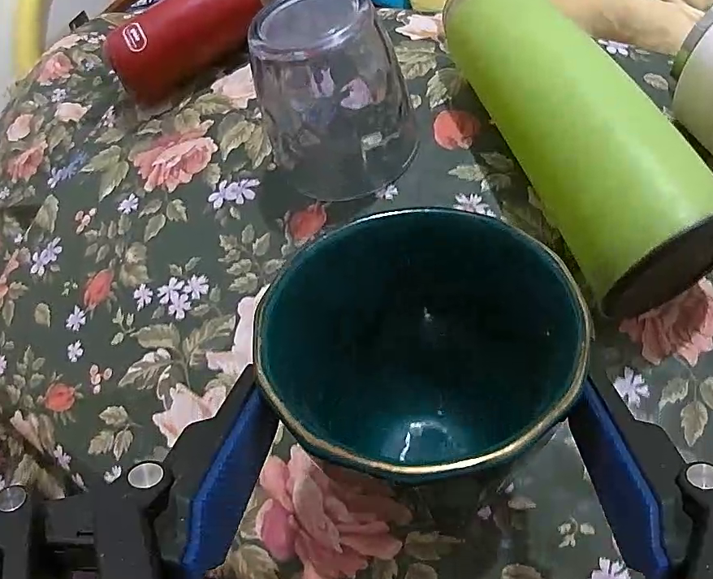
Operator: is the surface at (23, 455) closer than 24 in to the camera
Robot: yes
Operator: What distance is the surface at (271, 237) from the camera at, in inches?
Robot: about 9.3 in
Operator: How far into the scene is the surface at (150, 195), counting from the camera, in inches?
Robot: about 10.7 in
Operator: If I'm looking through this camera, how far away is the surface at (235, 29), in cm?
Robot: about 29.1 cm
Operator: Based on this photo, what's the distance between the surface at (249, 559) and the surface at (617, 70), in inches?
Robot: about 9.5 in
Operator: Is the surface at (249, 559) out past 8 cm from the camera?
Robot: yes
